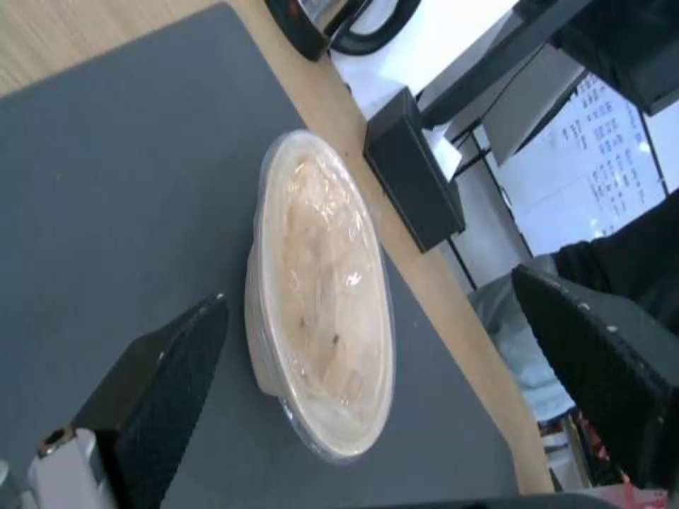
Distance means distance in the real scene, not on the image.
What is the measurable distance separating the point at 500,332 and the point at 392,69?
82.6 cm

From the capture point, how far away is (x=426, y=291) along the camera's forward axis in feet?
2.016

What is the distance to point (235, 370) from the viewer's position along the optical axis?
0.238 meters

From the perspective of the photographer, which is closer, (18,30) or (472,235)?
(18,30)

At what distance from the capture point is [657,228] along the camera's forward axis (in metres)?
0.954

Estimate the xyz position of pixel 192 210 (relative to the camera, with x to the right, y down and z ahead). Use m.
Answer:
(-0.108, -0.028, 0.257)

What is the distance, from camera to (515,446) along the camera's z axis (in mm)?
729

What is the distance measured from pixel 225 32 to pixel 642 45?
67.5 centimetres

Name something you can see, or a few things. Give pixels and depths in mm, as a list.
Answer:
- bowl [322,297]: 302 mm

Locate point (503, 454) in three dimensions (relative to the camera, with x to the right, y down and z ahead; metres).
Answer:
(0.312, 0.274, 0.647)

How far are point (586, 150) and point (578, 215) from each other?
36.4 cm

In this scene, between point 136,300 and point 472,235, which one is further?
point 472,235

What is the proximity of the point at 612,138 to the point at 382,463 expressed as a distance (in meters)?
2.710

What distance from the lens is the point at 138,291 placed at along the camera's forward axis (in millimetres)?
203

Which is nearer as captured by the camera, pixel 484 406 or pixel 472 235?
pixel 484 406

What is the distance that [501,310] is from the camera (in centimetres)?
119.8

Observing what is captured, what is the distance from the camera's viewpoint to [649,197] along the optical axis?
7.663 feet

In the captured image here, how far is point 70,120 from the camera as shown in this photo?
0.674 feet
